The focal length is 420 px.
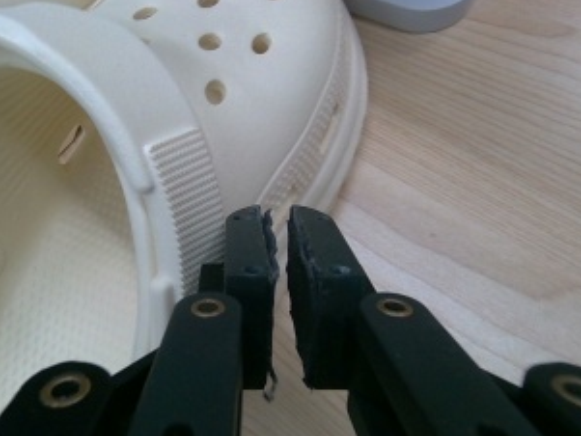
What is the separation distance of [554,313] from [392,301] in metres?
0.102

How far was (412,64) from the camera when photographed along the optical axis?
19.1cm

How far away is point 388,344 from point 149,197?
53mm

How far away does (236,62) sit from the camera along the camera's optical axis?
0.427 ft

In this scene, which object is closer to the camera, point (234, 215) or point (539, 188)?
point (234, 215)

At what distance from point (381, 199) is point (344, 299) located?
9.9cm

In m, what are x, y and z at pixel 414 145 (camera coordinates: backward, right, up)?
(-0.177, 0.049, 0.029)

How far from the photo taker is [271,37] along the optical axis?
0.463ft

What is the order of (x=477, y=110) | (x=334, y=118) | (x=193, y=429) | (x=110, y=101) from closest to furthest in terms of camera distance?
(x=193, y=429)
(x=110, y=101)
(x=334, y=118)
(x=477, y=110)

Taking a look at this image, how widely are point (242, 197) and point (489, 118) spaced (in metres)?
0.118

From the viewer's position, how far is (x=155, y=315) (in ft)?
0.299

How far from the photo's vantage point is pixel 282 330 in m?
0.153

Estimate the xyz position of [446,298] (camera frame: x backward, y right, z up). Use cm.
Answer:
(-15.4, 5.4, -2.8)

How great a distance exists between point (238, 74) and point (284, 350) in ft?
0.317

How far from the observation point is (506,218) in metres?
0.162

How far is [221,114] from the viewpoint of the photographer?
11.6 cm

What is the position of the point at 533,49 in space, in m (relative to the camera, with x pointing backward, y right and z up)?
(-0.187, 0.100, 0.070)

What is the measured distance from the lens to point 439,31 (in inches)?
7.70

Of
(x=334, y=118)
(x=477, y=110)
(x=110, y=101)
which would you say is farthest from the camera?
(x=477, y=110)

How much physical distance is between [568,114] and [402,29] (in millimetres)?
76

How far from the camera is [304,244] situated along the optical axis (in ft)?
0.297

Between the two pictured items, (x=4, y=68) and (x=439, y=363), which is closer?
(x=439, y=363)

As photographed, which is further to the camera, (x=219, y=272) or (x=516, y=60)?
(x=516, y=60)
